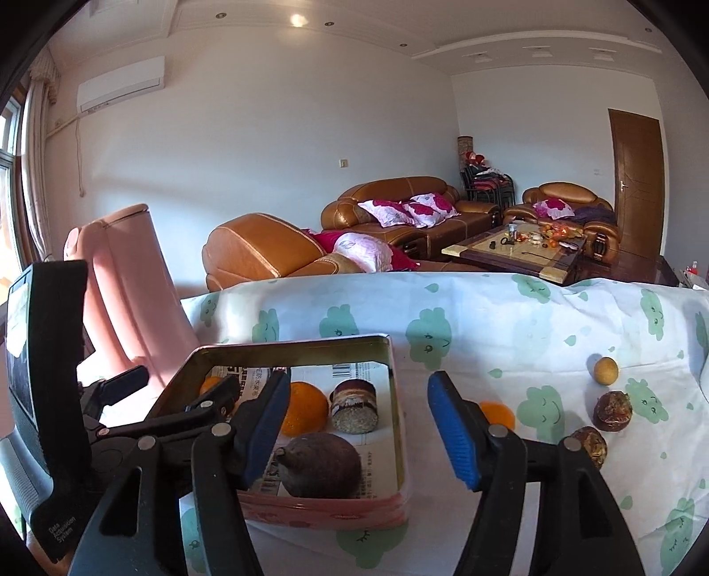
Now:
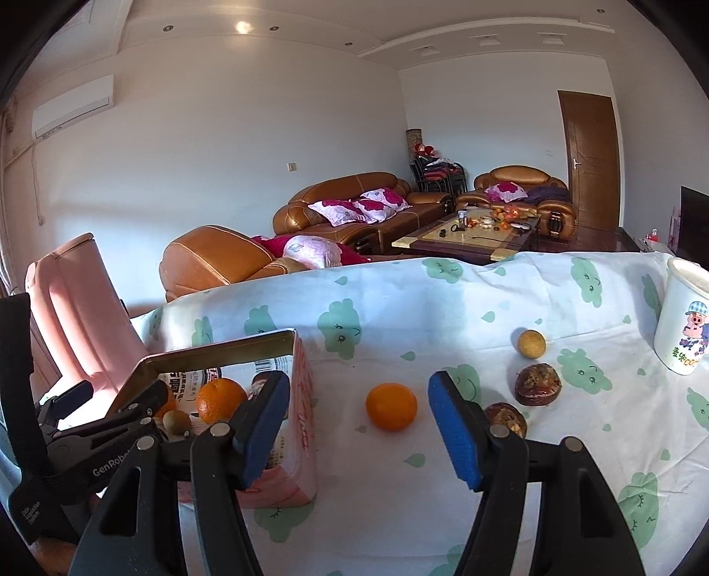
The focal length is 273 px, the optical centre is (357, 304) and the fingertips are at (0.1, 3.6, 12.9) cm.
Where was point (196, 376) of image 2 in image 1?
[260, 374]
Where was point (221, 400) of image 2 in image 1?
[303, 408]
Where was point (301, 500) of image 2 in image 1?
[395, 524]
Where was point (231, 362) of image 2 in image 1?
[304, 362]
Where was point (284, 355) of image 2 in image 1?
[366, 361]
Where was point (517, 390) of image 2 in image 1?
[597, 415]
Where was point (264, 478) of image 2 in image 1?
[376, 505]
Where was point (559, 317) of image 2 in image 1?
[629, 346]
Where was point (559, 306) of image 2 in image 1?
[629, 336]
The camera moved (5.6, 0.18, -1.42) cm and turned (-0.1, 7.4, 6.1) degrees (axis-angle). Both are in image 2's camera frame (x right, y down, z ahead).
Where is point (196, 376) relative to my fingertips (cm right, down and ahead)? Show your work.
In image 1: (260, 374)
Lens distortion: too large to triangulate
Depth: about 26.0 cm
Right of the camera: about -18.0 cm
Down from the camera: about 8.0 cm
Offset = (right, down, depth) - fingertips = (-18.0, 8.0, 26.0) - (0.1, 3.6, 12.9) = (-18.1, 4.4, 13.1) cm
Would the fingertips close on that exact spot? no
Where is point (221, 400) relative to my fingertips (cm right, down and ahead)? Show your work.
In image 1: (303, 408)
Lens distortion: too large to triangulate
Depth: about 19.4 cm
Right of the camera: about -11.2 cm
Down from the camera: about 7.9 cm
Offset = (right, down, depth) - fingertips = (-11.2, 7.9, 19.4) - (0.1, 3.6, 12.9) = (-11.3, 4.3, 6.5) cm
Would the fingertips close on that exact spot? no
